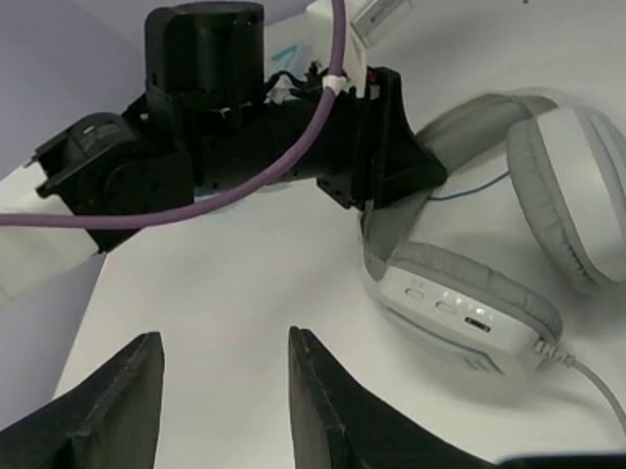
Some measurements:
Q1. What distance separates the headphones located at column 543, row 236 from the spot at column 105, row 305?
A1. 60.0 centimetres

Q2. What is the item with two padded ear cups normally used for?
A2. Listening to audio

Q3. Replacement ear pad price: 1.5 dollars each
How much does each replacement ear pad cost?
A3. Each replacement ear pad costs 1.5 dollars.

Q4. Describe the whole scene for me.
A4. A black and white robot arm with a purple cable reaches in from the left over a pale surface. Its gripper is at the band of a white and grey pair of headphones on the right. Two dark gripper fingers show at the bottom edge of the view.

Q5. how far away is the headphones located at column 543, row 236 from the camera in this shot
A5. 36.2 centimetres

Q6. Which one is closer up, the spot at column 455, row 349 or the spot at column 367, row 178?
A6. the spot at column 455, row 349

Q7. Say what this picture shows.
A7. A robot arm is reaching to the headband of white and grey headphones lying on a pale surface.

